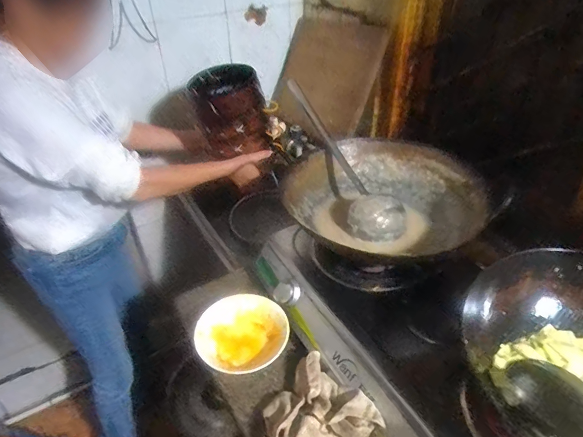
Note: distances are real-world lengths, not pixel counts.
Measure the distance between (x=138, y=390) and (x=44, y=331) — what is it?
0.495 m

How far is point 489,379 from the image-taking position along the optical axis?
578 millimetres

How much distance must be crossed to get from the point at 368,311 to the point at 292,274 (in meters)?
0.166

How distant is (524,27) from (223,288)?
799 millimetres

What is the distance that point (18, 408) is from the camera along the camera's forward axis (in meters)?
1.479

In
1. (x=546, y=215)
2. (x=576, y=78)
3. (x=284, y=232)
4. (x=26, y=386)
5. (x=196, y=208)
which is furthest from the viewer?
(x=26, y=386)

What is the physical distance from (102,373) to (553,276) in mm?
1108

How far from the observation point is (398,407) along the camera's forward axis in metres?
0.631

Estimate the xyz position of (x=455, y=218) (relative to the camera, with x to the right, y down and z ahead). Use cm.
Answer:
(32.5, -0.1, 81.1)

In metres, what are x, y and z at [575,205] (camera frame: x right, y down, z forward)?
(0.530, -0.024, 0.761)

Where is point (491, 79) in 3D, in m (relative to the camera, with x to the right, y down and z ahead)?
(0.410, -0.285, 0.835)

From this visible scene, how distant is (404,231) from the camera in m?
0.815

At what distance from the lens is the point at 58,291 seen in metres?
0.976

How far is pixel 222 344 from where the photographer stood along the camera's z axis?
0.779 metres

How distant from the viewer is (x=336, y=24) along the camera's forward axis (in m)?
1.153

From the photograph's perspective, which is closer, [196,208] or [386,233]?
[386,233]

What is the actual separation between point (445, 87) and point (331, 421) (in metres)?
0.750

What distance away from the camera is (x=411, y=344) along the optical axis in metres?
0.775

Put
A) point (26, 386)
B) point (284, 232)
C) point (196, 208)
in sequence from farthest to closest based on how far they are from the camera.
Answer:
point (26, 386), point (196, 208), point (284, 232)

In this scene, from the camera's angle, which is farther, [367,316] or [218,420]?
[218,420]

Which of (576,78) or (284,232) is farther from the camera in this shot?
(284,232)

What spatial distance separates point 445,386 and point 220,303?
17.74 inches

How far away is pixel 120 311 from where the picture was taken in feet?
3.830
